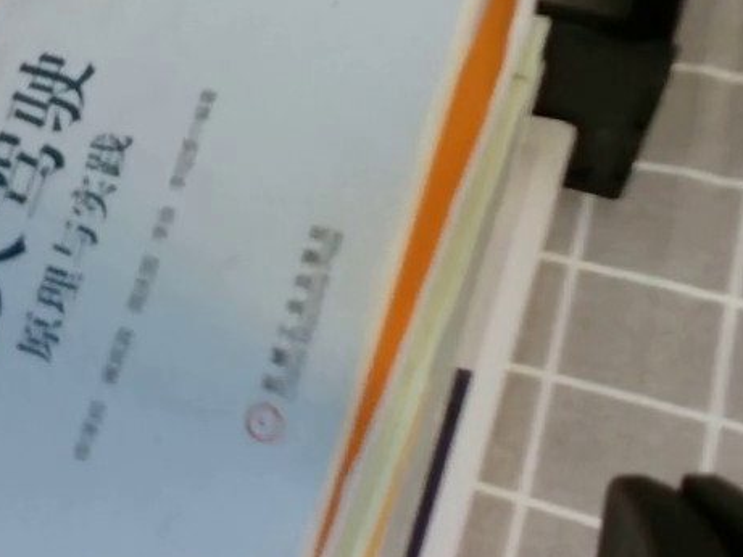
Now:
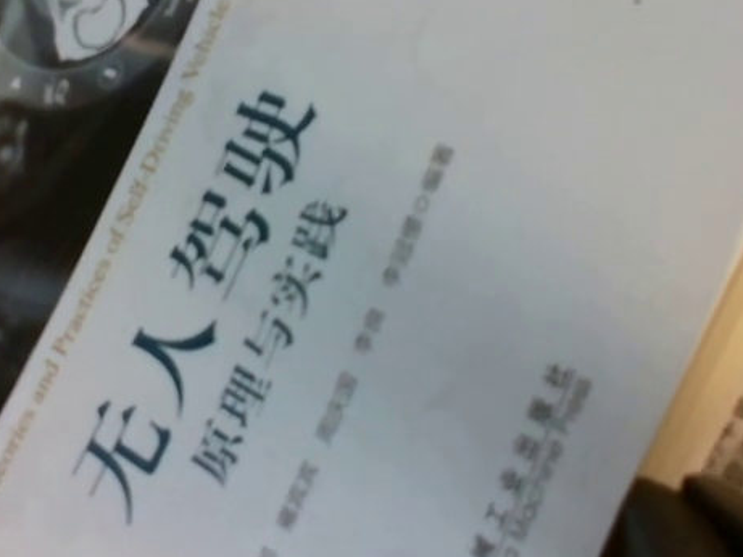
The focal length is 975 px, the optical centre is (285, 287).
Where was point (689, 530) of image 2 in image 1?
on the gripper
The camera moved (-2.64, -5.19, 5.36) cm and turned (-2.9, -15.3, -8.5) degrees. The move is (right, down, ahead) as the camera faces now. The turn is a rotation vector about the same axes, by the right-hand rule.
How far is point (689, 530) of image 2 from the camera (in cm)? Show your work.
Same point in image 1: it moves with the camera, so can't triangulate
Depth by eye: about 9.9 cm
